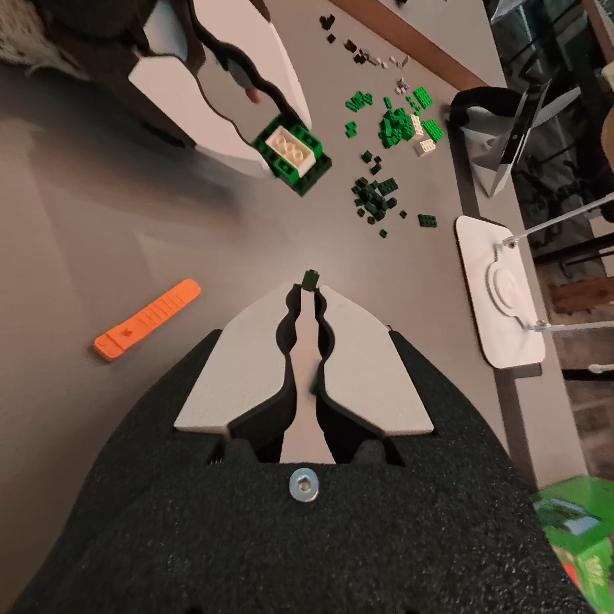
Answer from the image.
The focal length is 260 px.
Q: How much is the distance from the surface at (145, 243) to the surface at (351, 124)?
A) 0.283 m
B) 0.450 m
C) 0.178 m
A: A
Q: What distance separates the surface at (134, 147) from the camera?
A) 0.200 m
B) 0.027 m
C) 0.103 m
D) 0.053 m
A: A
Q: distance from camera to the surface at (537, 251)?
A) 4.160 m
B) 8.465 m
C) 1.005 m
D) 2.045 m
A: D
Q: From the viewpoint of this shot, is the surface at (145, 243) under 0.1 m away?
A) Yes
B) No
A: B
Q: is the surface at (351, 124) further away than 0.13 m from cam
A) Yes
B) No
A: A
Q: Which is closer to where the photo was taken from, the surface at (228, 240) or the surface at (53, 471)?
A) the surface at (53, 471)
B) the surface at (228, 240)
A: A
